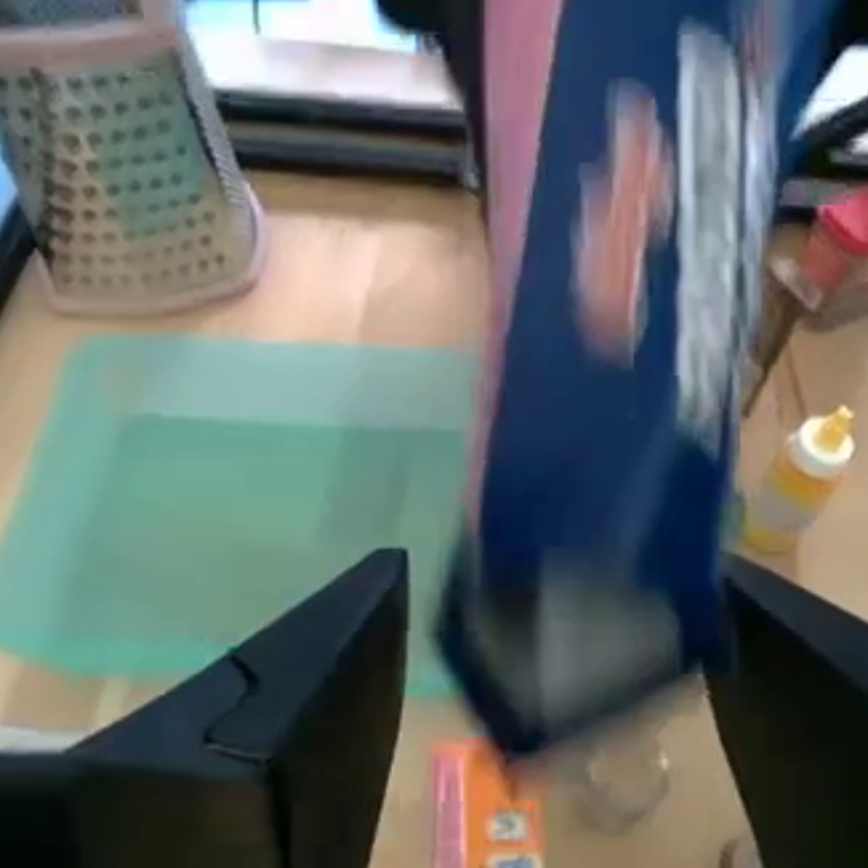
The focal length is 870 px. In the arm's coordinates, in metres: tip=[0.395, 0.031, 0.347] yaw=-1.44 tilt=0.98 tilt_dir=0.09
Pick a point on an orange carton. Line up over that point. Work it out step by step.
Orange carton: pixel (483, 858)
Going straight down, the gripper lands at: (550, 587)
Offset right in the image ≈ 0.005 m (as if seen from straight overhead; perspective puts the point's pixel left of the landing spot)
Offset up in the image ≈ 0.008 m (as if seen from straight overhead; perspective puts the point's pixel below the landing spot)
Image right, in the arm's axes = (cos(yaw), sin(yaw)) = (cos(-1.44), sin(-1.44)) = (0.130, -0.991)
Image up, in the arm's axes = (-sin(yaw), cos(yaw)) = (0.991, 0.130)
Move = offset right · image right + offset up · image up = 0.005 · (0.130, -0.991) + 0.008 · (0.991, 0.130) = (0.009, -0.004) m
Goal = tip + move = (0.395, 0.031) + (0.009, -0.004) = (0.404, 0.027) m
Distance to move = √(0.009² + (-0.004)²) = 0.010 m
Already lined up (within 0.02 m)? 0.010 < 0.02, so yes
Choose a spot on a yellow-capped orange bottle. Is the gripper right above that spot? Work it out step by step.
Yellow-capped orange bottle: pixel (816, 456)
Going straight down, the gripper lands at: (550, 587)
Offset right in the image ≈ 0.176 m
Offset up in the image ≈ 0.199 m
Image right, in the arm's axes = (cos(yaw), sin(yaw)) = (cos(-1.44), sin(-1.44)) = (0.130, -0.991)
Image up, in the arm's axes = (-sin(yaw), cos(yaw)) = (0.991, 0.130)
Move = offset right · image right + offset up · image up = 0.176 · (0.130, -0.991) + 0.199 · (0.991, 0.130) = (0.220, -0.149) m
Goal = tip + move = (0.395, 0.031) + (0.220, -0.149) = (0.615, -0.118) m
Distance to move = √(0.220² + (-0.149)²) = 0.266 m
Lined up (within 0.02 m)? 0.266 ≥ 0.02, so no
